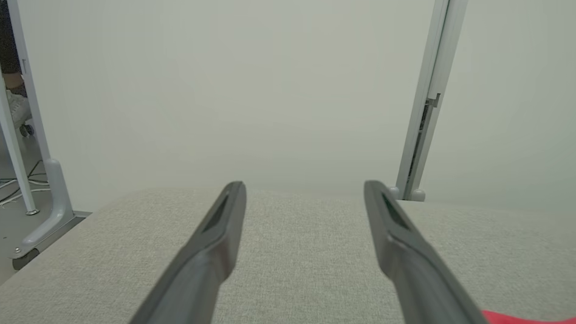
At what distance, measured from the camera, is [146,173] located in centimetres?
84.6

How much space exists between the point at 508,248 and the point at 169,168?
0.769 metres

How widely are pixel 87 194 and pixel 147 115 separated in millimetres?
328

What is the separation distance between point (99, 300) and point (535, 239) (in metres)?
0.502

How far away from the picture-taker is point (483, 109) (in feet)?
2.290

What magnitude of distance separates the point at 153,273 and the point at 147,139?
571 mm

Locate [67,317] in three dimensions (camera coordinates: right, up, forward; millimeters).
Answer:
(-182, -129, 259)

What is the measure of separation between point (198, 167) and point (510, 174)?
2.751 feet

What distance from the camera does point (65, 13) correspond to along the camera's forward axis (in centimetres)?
67.8

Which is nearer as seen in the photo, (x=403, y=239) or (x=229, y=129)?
(x=403, y=239)

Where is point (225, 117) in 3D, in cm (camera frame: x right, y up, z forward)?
(-15.7, 11.2, 75.9)

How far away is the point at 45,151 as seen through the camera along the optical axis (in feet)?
2.700

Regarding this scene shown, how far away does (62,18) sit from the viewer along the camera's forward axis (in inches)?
26.85

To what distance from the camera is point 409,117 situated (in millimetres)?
724

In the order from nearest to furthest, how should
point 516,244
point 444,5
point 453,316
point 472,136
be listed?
1. point 453,316
2. point 516,244
3. point 444,5
4. point 472,136

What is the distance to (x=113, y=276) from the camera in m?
0.302

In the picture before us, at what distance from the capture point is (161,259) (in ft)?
1.065

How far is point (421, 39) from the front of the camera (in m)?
0.653

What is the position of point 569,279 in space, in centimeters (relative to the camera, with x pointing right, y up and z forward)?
(30.3, -12.8, 29.6)

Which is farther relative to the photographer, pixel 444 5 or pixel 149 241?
pixel 444 5

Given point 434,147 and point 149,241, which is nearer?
point 149,241

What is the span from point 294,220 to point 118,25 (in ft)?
2.038

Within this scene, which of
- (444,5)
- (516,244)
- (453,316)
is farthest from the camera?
(444,5)
